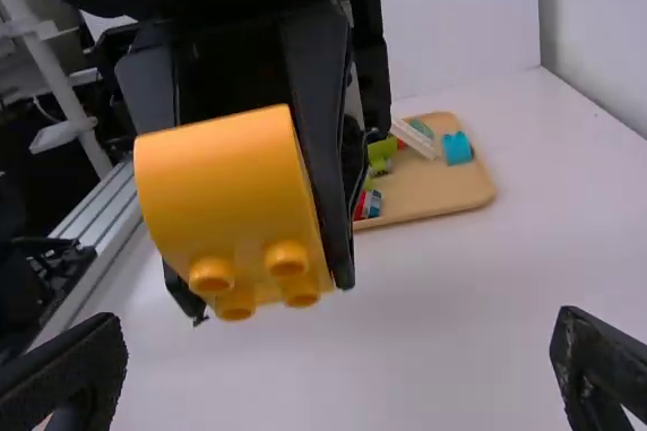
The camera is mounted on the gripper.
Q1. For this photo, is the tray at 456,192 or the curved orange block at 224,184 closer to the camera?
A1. The curved orange block.

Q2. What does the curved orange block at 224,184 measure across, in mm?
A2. ~34 millimetres.

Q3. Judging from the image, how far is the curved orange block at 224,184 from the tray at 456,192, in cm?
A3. ~47.1 centimetres.

